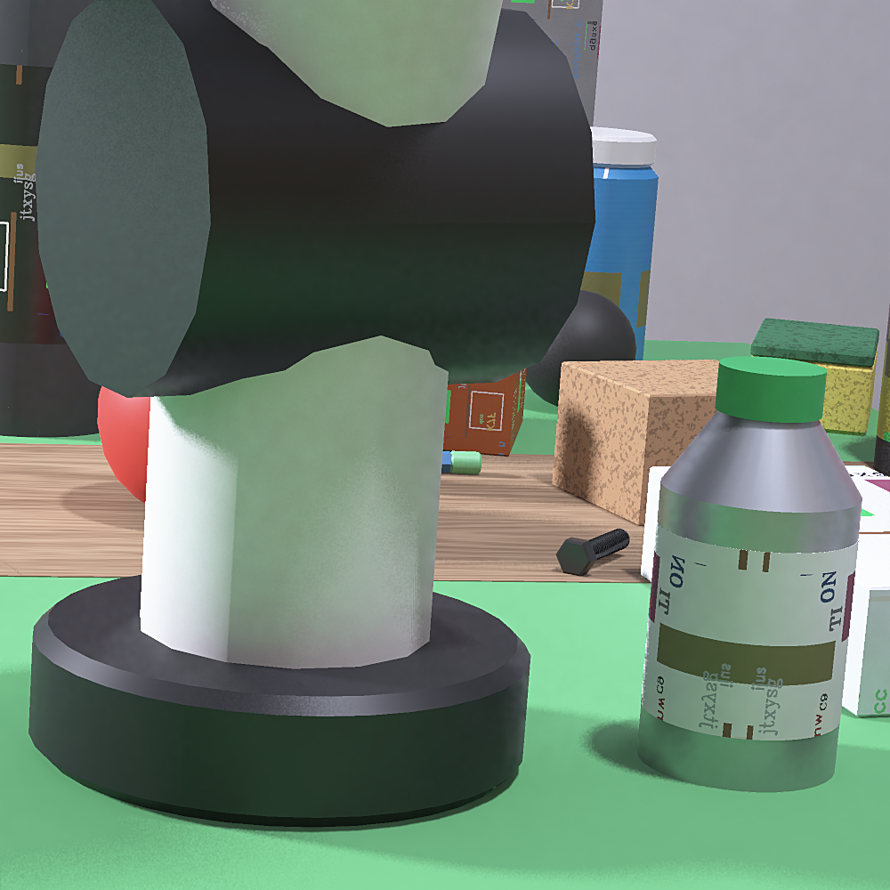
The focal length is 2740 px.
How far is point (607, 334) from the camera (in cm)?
127.6
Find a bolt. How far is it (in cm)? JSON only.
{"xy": [590, 551], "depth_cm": 98.2}
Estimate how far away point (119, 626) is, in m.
0.749
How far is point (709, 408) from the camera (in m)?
1.071
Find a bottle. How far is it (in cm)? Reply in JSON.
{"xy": [752, 589], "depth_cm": 74.7}
